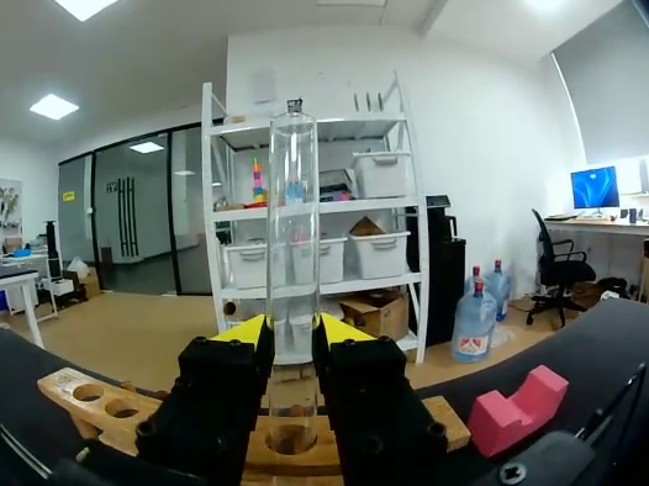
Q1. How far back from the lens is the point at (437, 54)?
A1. 167 cm

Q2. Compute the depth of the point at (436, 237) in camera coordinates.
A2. 166 cm

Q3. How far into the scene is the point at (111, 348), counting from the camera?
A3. 147 cm

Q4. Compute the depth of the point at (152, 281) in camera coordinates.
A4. 302 cm

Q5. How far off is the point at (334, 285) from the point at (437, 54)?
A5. 208 cm

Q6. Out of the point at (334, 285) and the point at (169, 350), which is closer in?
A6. the point at (334, 285)

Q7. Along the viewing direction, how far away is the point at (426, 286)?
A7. 137 cm

